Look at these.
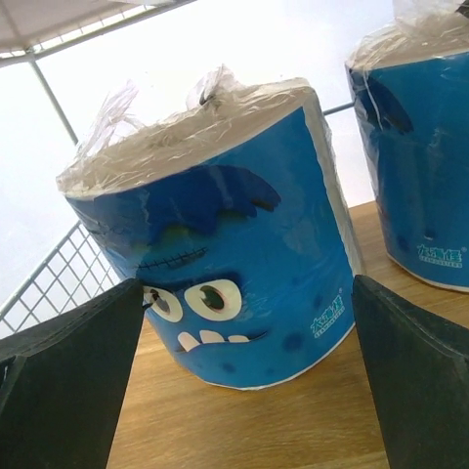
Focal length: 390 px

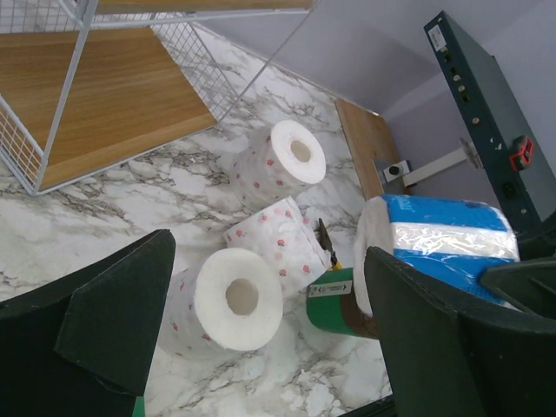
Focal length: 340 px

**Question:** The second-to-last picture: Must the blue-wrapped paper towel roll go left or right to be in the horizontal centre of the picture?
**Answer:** left

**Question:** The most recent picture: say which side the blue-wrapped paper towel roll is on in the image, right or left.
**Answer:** right

